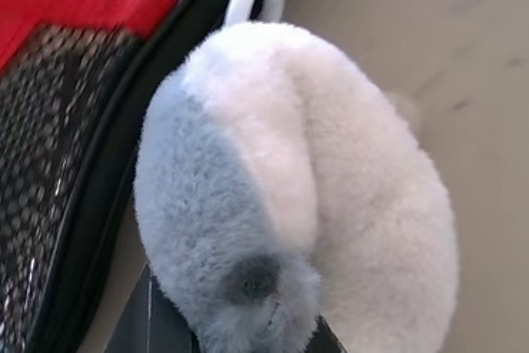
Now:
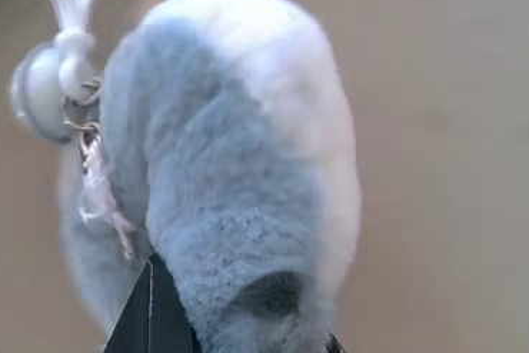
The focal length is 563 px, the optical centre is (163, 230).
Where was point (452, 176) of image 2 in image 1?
out of view
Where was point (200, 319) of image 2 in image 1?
moved
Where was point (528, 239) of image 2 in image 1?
out of view
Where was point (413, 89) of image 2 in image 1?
out of view
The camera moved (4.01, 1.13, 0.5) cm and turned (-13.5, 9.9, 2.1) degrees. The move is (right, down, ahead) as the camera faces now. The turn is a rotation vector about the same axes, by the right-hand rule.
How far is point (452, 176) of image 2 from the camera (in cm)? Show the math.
Same point in image 1: out of view, so can't triangulate
Depth ≈ 12.2 cm
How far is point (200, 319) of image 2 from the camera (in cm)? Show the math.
Same point in image 1: it moved, so can't triangulate
Depth ≈ 8.8 cm
